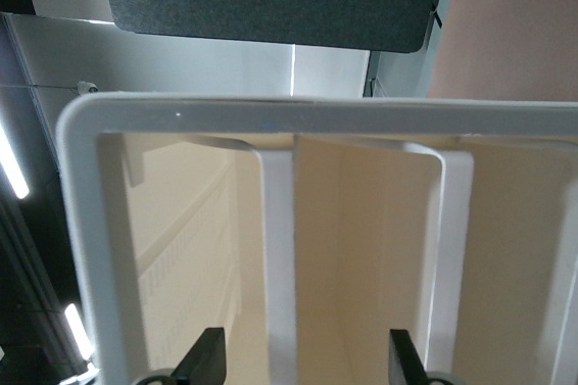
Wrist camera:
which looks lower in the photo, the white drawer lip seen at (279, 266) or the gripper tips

the gripper tips

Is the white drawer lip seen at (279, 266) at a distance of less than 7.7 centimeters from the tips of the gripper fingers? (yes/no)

yes

